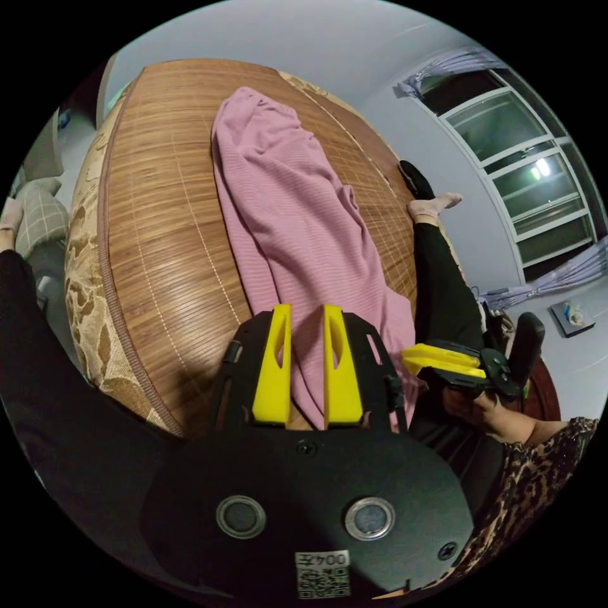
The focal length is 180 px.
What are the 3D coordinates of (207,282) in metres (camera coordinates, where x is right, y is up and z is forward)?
(-0.134, 0.037, 0.221)

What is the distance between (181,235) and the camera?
8.16 inches

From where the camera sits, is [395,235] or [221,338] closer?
[221,338]

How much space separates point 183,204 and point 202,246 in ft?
0.286

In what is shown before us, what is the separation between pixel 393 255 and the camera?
536 millimetres

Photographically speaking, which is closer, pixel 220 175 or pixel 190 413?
pixel 190 413

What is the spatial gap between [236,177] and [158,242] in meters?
0.174

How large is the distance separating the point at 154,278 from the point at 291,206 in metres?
0.253

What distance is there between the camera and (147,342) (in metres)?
0.162

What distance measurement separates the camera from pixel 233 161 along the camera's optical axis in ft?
0.806

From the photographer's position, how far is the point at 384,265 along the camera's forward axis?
1.587ft

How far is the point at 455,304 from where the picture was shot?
1.508 ft

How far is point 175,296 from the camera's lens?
19.3 cm

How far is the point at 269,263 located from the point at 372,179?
680 millimetres

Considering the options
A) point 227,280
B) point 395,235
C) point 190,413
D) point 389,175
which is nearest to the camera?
point 190,413

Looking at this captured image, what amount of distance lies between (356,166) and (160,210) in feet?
2.315

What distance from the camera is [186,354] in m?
0.189

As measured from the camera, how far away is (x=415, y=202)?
764 mm

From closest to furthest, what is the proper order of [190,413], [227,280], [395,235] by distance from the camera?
[190,413], [227,280], [395,235]

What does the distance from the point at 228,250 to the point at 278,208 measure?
0.120 metres

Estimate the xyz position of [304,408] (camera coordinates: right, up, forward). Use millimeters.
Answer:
(-3, -151, 252)

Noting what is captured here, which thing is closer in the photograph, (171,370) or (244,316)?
(171,370)

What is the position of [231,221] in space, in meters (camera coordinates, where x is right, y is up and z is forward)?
(-0.117, 0.138, 0.248)
